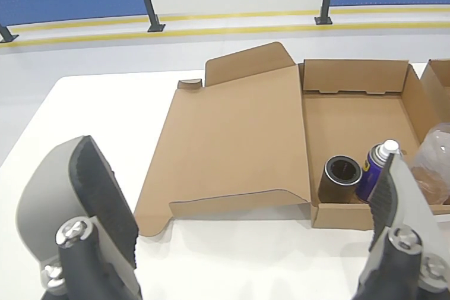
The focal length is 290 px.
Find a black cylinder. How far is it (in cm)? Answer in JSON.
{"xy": [342, 172], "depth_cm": 40.6}
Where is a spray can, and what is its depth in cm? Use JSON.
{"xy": [374, 154], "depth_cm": 37.1}
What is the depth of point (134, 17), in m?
2.54
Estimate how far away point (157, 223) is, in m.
0.41
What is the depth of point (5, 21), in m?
2.58
